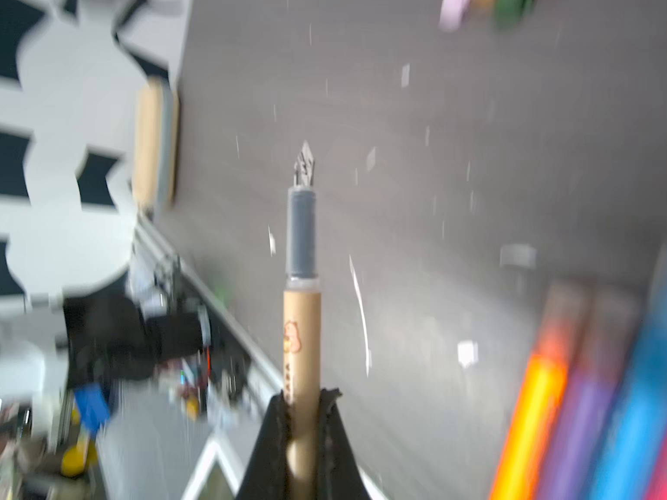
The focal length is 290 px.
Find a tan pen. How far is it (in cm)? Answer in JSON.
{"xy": [303, 296], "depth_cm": 8.4}
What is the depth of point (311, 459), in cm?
8.0
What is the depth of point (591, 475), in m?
0.130
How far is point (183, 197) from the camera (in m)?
0.450
